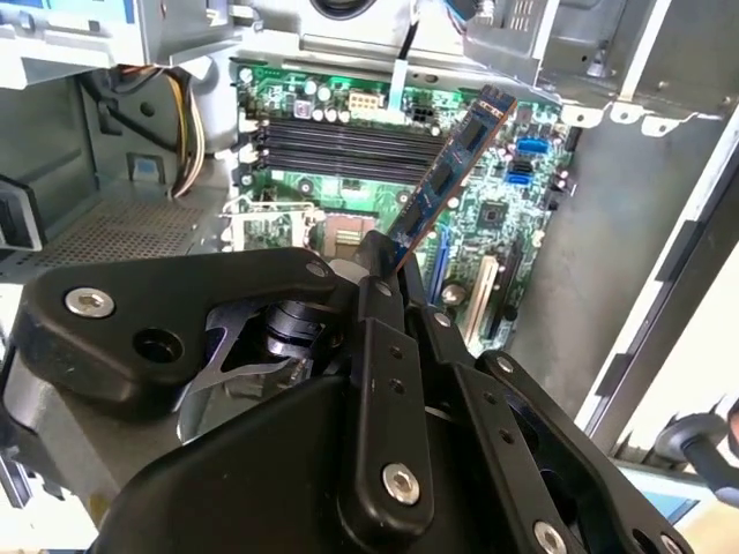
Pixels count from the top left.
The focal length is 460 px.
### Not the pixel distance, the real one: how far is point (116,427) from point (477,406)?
It's about 6.0 cm.

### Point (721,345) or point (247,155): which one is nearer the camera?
Point (247,155), it seems.

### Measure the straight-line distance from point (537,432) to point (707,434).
About 57.3 cm.

